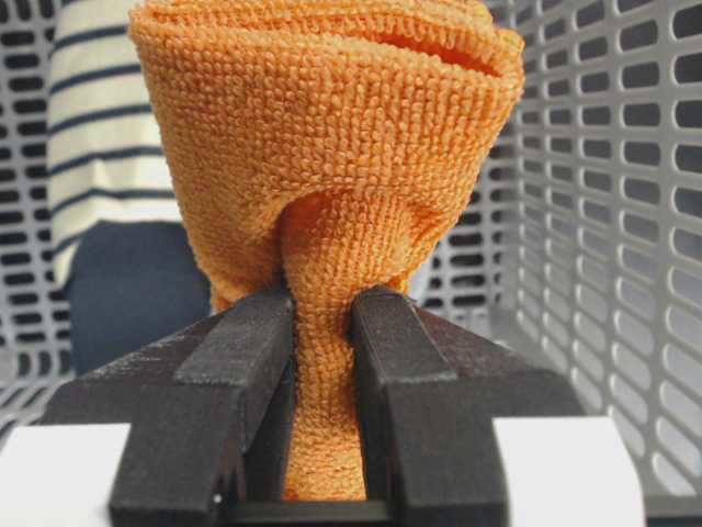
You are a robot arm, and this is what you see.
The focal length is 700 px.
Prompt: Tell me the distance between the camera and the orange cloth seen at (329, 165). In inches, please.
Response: around 4.4 inches

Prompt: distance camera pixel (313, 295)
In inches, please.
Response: around 5.0 inches

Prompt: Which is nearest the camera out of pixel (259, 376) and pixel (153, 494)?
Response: pixel (153, 494)

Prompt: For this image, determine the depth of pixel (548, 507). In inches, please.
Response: around 2.8 inches

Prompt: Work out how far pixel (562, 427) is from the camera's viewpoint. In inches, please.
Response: around 3.2 inches

